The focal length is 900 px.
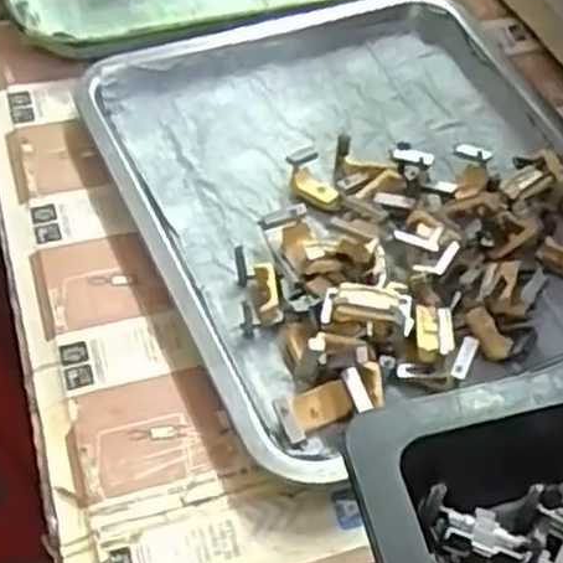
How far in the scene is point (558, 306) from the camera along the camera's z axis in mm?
479

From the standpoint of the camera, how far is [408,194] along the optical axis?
19.98 inches

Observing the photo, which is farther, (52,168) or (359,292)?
(52,168)

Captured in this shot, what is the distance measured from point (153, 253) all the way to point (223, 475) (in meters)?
0.13

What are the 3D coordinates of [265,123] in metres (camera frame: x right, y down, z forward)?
(-0.007, -0.094, 0.557)

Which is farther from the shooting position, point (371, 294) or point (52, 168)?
point (52, 168)

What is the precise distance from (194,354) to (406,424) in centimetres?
15.9

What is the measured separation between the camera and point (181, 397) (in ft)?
1.45

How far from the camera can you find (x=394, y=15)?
24.31 inches

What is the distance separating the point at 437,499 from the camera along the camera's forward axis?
0.33 metres

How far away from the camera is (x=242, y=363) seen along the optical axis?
448 mm

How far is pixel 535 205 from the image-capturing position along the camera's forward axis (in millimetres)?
493

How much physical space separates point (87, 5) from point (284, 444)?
0.35m

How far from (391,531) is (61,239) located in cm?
27.8

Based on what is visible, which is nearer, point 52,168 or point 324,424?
point 324,424

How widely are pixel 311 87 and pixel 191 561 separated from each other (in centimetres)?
31.4

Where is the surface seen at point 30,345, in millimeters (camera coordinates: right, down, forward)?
(-124, 33, 471)

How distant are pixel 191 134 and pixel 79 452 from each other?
212 millimetres

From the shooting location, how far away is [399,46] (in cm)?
61.2

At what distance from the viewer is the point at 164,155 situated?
54.4 cm

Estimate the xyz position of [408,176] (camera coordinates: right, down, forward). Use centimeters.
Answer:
(7.4, -5.9, 51.4)
